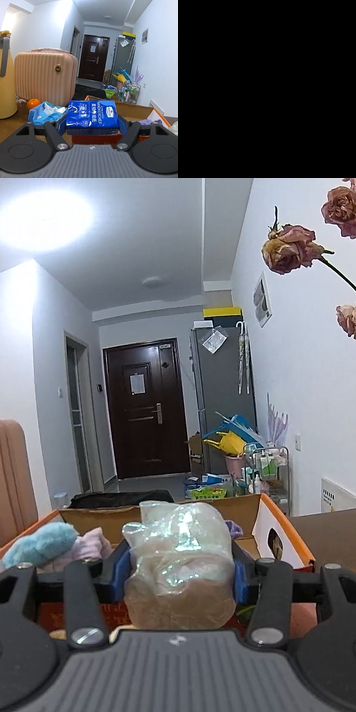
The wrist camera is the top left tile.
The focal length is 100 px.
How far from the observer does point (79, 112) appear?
0.131 m

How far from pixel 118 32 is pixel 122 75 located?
264.2 centimetres

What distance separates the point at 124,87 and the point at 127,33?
174.5 cm

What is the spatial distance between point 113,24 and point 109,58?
1.550 meters

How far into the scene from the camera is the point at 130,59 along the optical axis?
2651 millimetres

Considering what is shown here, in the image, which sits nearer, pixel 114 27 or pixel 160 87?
pixel 160 87

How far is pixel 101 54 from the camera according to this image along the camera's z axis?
4.364 meters

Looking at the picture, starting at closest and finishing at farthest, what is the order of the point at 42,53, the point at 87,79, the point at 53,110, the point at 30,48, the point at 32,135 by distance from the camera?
the point at 32,135 → the point at 53,110 → the point at 42,53 → the point at 30,48 → the point at 87,79

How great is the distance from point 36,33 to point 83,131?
3162mm

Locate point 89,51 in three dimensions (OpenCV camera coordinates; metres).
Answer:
(0.024, -1.711, 4.404)

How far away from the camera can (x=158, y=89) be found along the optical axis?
3.739ft

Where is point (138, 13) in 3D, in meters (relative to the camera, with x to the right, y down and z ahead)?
(1.315, -2.069, 1.962)

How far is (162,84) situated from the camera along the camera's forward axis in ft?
3.479

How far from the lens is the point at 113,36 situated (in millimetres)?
4026

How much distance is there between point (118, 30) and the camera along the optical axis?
3.821 metres

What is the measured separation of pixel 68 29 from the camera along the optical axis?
261.5 cm

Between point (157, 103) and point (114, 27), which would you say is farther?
point (114, 27)

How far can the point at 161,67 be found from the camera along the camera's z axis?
1.107 metres

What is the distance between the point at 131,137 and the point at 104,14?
385.7 cm

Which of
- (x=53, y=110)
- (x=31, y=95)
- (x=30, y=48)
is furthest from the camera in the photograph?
(x=30, y=48)

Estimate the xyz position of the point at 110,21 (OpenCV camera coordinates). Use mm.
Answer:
(849, -2705, 3398)

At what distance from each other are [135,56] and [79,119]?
9.323ft
